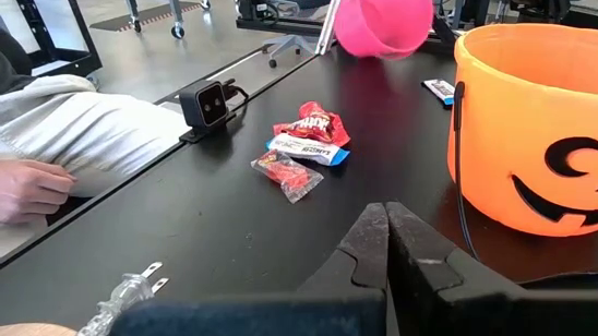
Operator: From the wrist camera view, is the orange bucket @ (567, 133) on the gripper's left side? Return a boolean.
Robot: false
Operator: How far is it, along the gripper's heading, from the fingertips to the orange bucket @ (567, 133)?
Robot: about 11.9 centimetres
